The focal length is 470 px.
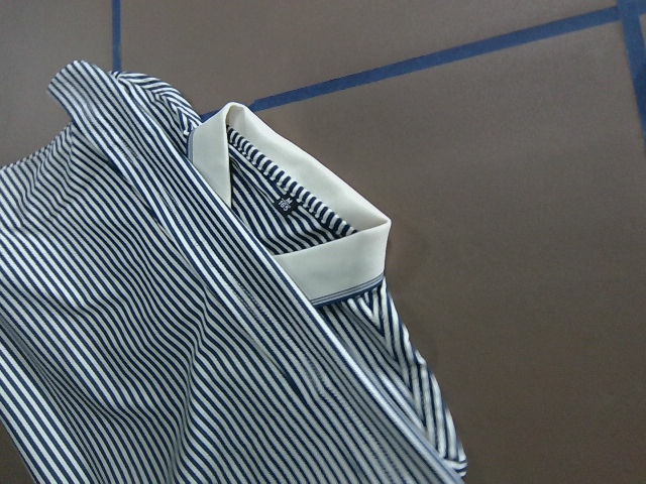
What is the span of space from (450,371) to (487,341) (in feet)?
0.10

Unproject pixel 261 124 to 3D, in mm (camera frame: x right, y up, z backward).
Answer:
(-45, 83, -335)

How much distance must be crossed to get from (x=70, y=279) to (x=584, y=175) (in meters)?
0.35

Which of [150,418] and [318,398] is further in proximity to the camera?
[150,418]

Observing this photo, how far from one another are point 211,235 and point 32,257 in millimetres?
150

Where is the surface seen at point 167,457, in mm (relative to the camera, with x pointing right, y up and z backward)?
(-104, -143, -308)

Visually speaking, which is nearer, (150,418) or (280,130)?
(150,418)

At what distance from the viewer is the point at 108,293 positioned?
0.34 metres

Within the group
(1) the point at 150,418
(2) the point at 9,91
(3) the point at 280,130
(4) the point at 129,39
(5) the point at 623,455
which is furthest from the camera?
(2) the point at 9,91

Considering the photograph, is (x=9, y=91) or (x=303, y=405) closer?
(x=303, y=405)

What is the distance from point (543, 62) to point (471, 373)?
0.658 ft

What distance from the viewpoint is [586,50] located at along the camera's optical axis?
286 mm

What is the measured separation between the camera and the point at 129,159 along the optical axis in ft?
1.09

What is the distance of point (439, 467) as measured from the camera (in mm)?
251

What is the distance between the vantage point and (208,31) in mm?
389

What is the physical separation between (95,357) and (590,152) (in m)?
0.35

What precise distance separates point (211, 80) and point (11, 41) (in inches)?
10.32

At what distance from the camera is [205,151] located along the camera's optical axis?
0.33 m

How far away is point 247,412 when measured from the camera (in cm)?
28.5

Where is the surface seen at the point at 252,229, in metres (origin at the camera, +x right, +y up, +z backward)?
(-0.049, 0.008, -0.322)

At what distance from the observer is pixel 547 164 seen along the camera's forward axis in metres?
0.29

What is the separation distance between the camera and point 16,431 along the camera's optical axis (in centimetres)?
32.8

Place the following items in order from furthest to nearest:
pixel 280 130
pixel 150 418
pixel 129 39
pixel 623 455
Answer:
1. pixel 129 39
2. pixel 280 130
3. pixel 150 418
4. pixel 623 455
